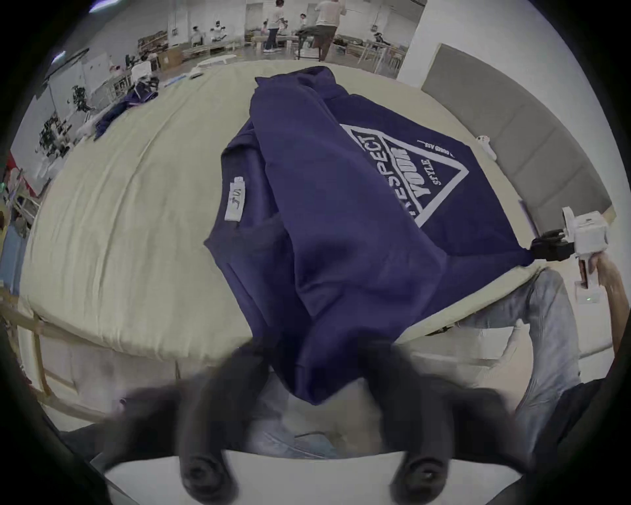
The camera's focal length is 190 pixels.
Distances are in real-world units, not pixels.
**Question:** Distance from the spot at (228, 136) to the spot at (211, 189)? No need to be exact.
**Answer:** Approx. 12cm.

**Question:** How far is the spot at (427, 113) from me, looking through this camera? No need to be exact.
**Answer:** Approx. 46cm.

**Question:** Please report the distance between the lens and the spot at (228, 136). No need to be exact.
**Answer:** Approx. 24cm.

**Question:** how far between the spot at (438, 168) and the spot at (174, 183)
No need to be exact.
**Answer:** Approx. 43cm.

**Question:** Between the spot at (427, 113) and the spot at (433, 115), what's the distance? No need to be exact.
**Answer:** Approx. 5cm.

**Question:** What's the range from the camera to the spot at (438, 168)? No need to be exact.
**Answer:** Approx. 28cm.

**Question:** From where the camera stands, is the spot at (444, 118) or the spot at (211, 189) closer?
**Answer:** The spot at (211, 189).

**Question:** Which object has the greater depth, the spot at (433, 115) or the spot at (174, 183)?
**Answer:** The spot at (433, 115).

